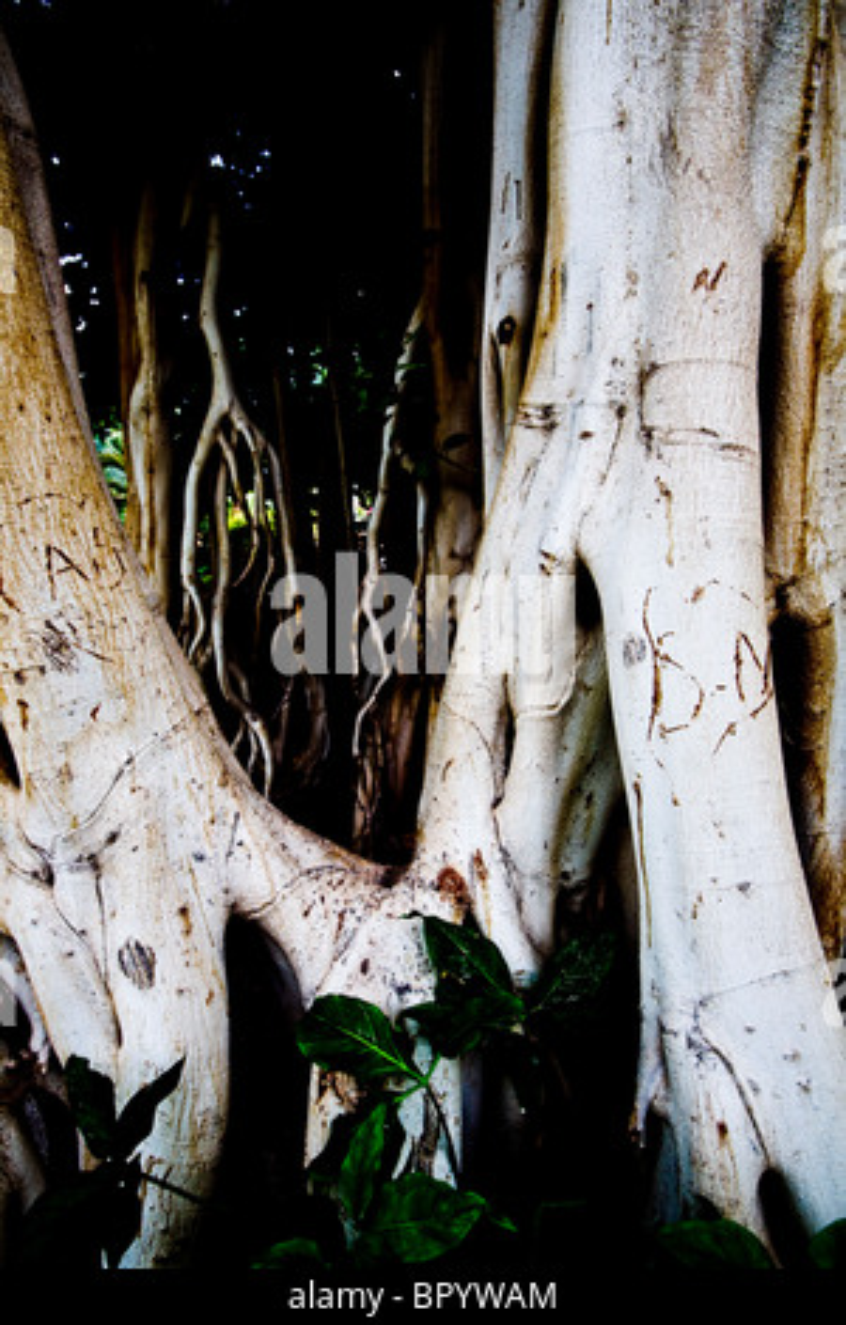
what's the real distance the hanging root at [260, 539] to the green leaf at [418, 1219]
I need it in m. Answer in JSON. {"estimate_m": 1.33}
What gripper opening do I need for the green leaf at [418, 1219]? I need it in m. Answer in JSON. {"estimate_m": 0.09}
distance camera the hanging root at [260, 539]
I need it in m. Answer in JSON. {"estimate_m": 1.89}
What's the hanging root at [260, 539]'s width? I need it in m. Answer in JSON. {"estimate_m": 0.22}
Estimate the actual length of the hanging root at [260, 539]. I need it in m. Answer in JSON. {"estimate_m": 1.17}
